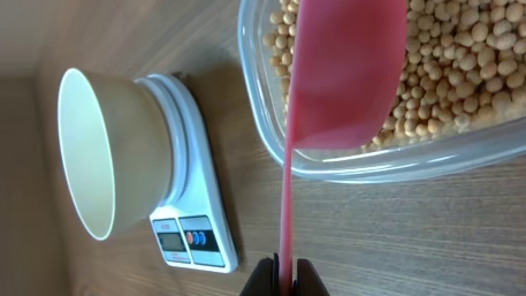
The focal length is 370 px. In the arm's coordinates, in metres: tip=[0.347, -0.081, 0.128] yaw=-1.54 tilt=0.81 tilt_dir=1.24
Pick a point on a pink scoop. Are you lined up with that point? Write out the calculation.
Pink scoop: at (347, 48)
Going straight down, the gripper lands at: (477, 174)
Offset right in the image: about -0.004 m
Offset up in the image: about 0.058 m
Image right, in the arm's axes = (cos(yaw), sin(yaw)) = (cos(-1.54), sin(-1.54)) = (0.031, -1.000)
Image up, in the arm's axes = (-sin(yaw), cos(yaw)) = (1.000, 0.031)
Move = offset right * image right + offset up * image up = -0.004 * (0.031, -1.000) + 0.058 * (1.000, 0.031) = (0.058, 0.006) m
Goal = tip + move = (0.347, -0.081) + (0.058, 0.006) = (0.405, -0.075) m
Distance to move = sqrt(0.058^2 + 0.006^2) = 0.058 m
Lined up (within 0.02 m)? 0.058 >= 0.02, so no
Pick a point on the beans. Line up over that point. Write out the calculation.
Beans: at (497, 38)
Going straight down, the gripper lands at: (477, 174)
Offset right in the image: about 0.016 m
Offset up in the image: about 0.065 m
Image right, in the arm's axes = (cos(yaw), sin(yaw)) = (cos(-1.54), sin(-1.54)) = (0.031, -1.000)
Image up, in the arm's axes = (-sin(yaw), cos(yaw)) = (1.000, 0.031)
Move = offset right * image right + offset up * image up = 0.016 * (0.031, -1.000) + 0.065 * (1.000, 0.031) = (0.065, -0.014) m
Goal = tip + move = (0.347, -0.081) + (0.065, -0.014) = (0.412, -0.095) m
Distance to move = sqrt(0.065^2 + (-0.014)^2) = 0.066 m
Lined up already (within 0.02 m)? 0.066 >= 0.02, so no
